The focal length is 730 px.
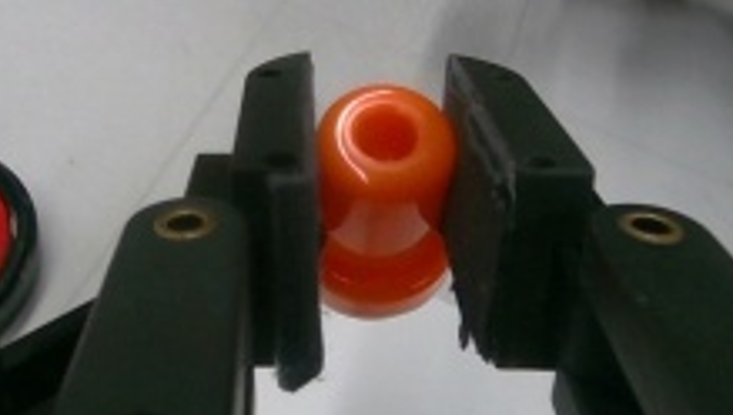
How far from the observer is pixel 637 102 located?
298 mm

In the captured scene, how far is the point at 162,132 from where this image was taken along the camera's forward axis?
231 millimetres

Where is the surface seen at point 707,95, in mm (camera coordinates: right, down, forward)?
(144, -48, 313)

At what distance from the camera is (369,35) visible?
0.933 ft

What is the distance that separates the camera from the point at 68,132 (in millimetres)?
222

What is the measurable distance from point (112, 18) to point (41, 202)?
0.279ft

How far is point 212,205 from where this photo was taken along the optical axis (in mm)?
73

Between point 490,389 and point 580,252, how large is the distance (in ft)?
0.45

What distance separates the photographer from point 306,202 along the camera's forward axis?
0.07 m

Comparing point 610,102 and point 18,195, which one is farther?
point 610,102

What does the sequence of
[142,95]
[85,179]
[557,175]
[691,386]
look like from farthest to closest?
[142,95] > [85,179] > [557,175] > [691,386]

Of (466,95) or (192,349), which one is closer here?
(192,349)

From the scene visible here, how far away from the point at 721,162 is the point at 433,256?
22.9 cm

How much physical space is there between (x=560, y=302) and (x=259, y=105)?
4.1cm

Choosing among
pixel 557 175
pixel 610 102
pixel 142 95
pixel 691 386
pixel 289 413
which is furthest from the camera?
pixel 610 102

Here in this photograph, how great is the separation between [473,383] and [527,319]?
5.05 inches

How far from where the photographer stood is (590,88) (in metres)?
0.30

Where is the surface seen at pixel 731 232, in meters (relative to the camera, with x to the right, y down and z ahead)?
(0.130, 0.009, 0.266)

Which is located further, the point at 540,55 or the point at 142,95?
the point at 540,55

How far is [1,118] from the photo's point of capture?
8.63 inches

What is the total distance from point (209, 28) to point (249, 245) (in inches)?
8.22

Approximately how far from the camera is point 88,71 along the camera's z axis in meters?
0.24

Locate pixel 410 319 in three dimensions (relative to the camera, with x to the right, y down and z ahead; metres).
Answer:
(0.012, 0.032, 0.212)
